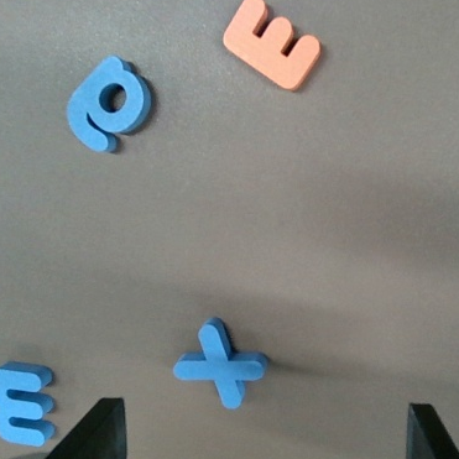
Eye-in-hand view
estimated width of the blue looped letter near (x=93, y=121): 1.3in
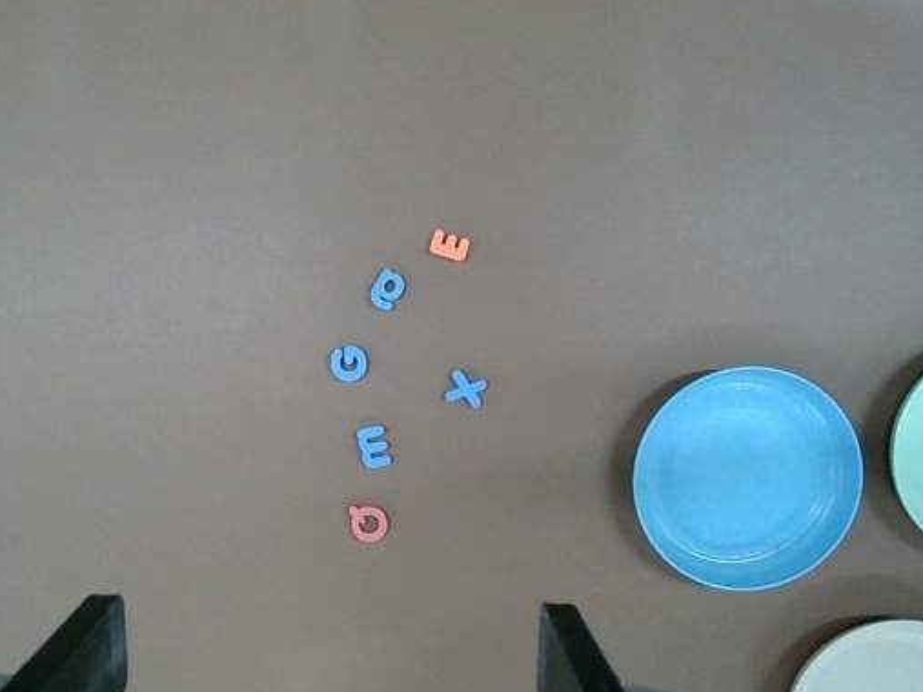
estimated width of the blue plate: 7.9in
